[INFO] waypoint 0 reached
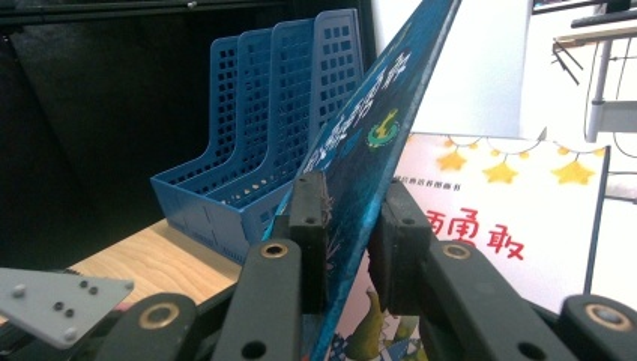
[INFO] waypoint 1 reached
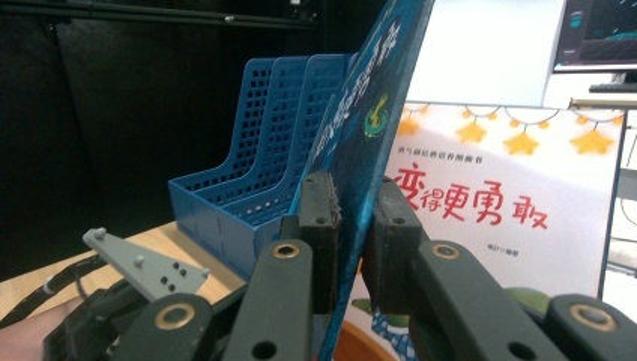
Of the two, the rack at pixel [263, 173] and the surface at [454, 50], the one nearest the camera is the rack at pixel [263, 173].
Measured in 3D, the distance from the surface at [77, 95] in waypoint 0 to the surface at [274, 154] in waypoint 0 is 92.7cm.
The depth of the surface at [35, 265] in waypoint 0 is 99.8cm.
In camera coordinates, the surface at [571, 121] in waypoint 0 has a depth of 208.9cm.
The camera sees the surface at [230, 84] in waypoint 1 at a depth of 138.7cm.
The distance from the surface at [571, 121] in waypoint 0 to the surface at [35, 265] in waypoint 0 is 280.9cm.
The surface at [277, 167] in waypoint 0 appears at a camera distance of 49.7cm.
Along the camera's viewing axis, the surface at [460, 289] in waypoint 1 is 5.9cm out.
